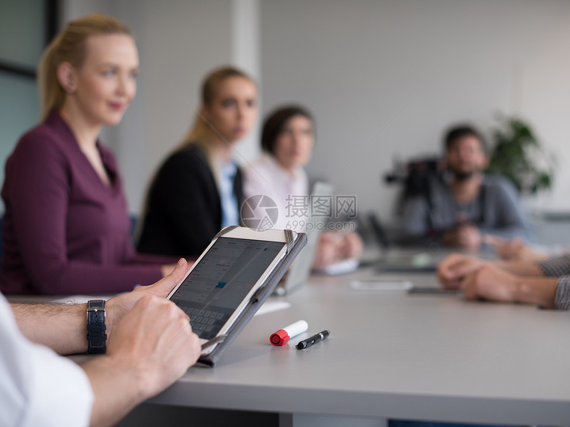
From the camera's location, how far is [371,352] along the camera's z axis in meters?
0.78

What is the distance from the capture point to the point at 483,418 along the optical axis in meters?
0.59

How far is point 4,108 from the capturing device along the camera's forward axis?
3.19m

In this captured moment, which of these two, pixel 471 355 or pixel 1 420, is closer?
pixel 1 420

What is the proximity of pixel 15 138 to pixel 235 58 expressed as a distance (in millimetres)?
1454

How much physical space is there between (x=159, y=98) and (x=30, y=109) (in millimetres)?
1696

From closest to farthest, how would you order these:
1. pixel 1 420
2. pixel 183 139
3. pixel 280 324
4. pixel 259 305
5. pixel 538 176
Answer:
pixel 1 420, pixel 259 305, pixel 280 324, pixel 183 139, pixel 538 176

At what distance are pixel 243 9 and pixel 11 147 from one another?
1.81 meters

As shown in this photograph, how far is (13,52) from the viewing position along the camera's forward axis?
3230 mm

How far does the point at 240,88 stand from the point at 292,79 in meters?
2.70

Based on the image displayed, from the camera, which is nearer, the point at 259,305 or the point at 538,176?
the point at 259,305

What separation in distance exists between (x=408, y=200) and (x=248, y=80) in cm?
198

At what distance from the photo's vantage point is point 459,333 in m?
0.90

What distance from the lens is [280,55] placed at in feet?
15.5

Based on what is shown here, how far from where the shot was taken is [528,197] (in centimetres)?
430

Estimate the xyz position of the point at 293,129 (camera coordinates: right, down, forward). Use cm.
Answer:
(4, -42, 274)

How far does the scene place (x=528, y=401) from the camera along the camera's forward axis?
584 millimetres

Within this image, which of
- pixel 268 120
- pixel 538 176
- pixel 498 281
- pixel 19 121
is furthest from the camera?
pixel 538 176

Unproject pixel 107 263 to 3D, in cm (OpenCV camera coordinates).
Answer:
(-46, 13, 143)

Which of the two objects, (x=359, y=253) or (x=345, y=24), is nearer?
(x=359, y=253)

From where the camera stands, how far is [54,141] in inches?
51.0

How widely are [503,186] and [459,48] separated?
1651 millimetres

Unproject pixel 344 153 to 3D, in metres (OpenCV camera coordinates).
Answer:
(0.48, -0.48, 4.43)
